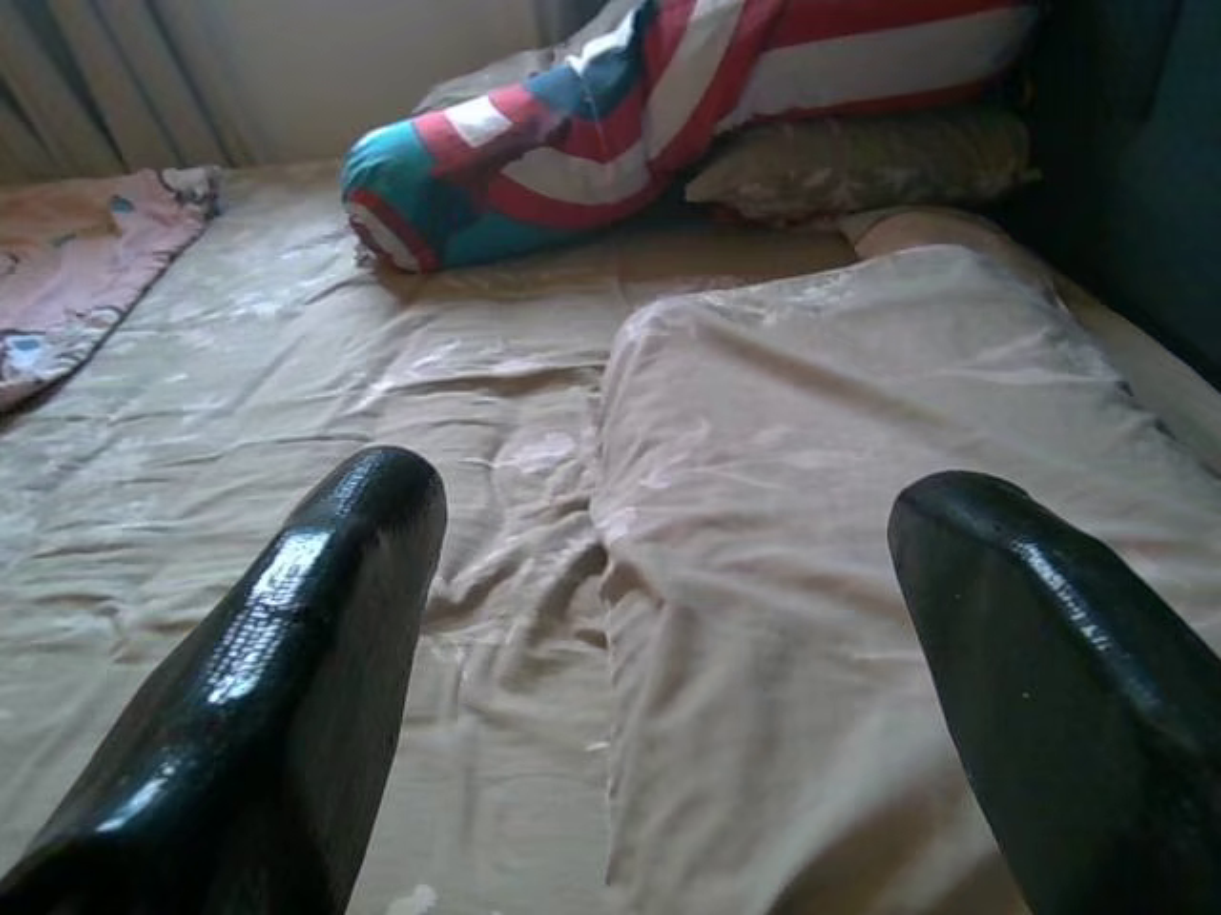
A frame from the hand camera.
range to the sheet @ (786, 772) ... 32.6 cm.
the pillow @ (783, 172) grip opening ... 10.1 cm.
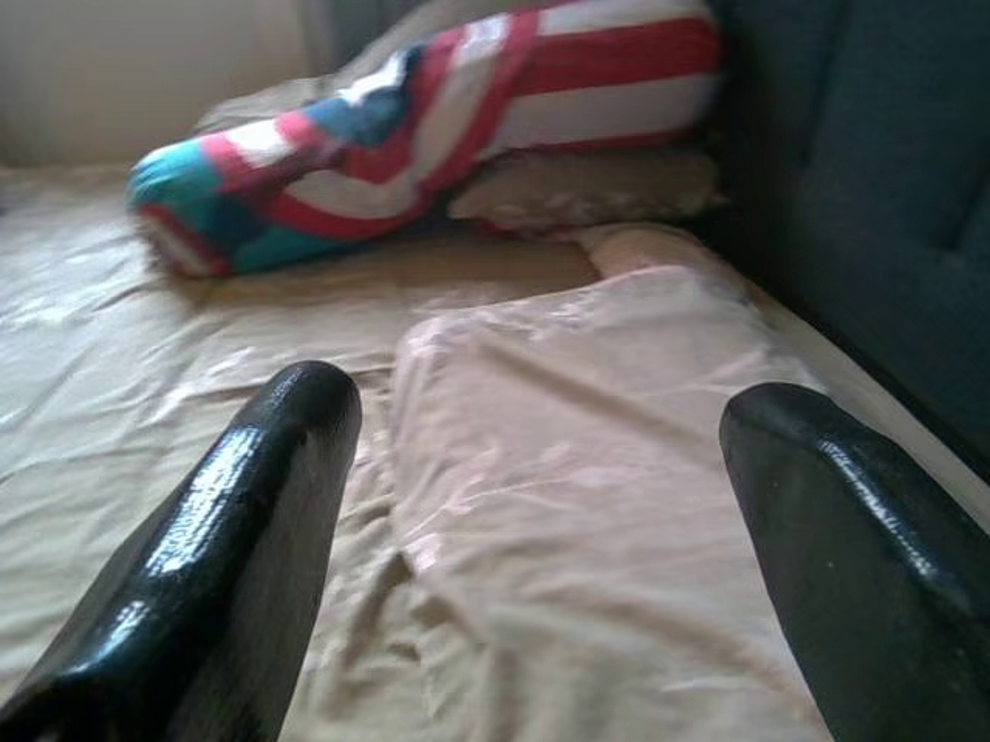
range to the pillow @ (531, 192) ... 89.3 cm.
